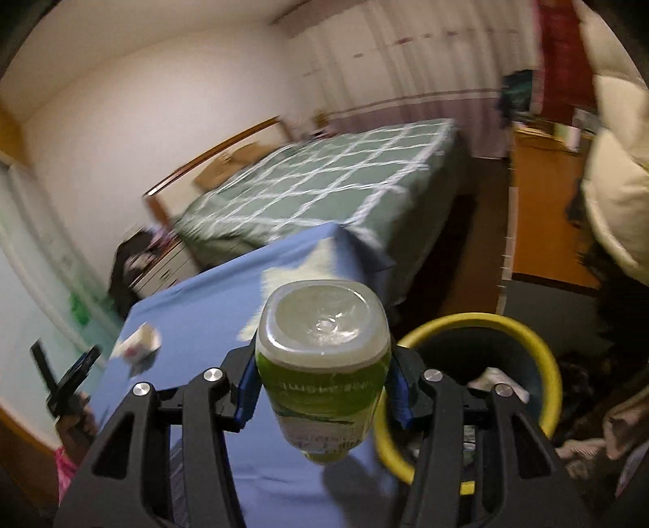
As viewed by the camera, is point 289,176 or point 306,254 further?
point 289,176

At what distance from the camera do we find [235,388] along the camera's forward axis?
0.234ft

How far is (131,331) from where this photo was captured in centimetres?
51.3

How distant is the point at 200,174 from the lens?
2212 mm

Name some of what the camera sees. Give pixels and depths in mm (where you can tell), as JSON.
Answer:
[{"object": "clear plastic bottle", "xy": [325, 366]}, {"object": "yellow-rimmed bin", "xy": [483, 366], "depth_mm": 302}]

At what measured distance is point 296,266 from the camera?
17.46 inches

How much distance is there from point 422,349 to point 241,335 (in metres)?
0.271

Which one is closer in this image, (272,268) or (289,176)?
(272,268)

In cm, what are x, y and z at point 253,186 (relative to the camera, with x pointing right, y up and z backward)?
(-56.7, 65.6, -194.2)

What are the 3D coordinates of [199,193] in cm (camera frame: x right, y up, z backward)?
(-127.5, 75.5, -229.2)

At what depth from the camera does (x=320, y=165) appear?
1.651 meters

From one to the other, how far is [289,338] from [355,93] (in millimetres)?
3360

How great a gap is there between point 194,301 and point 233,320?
0.543ft

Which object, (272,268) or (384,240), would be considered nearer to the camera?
(272,268)

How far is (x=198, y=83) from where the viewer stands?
200.0 centimetres

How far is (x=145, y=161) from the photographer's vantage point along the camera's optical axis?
187.1 cm

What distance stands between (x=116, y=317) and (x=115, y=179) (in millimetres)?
1307

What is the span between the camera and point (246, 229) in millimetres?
1204
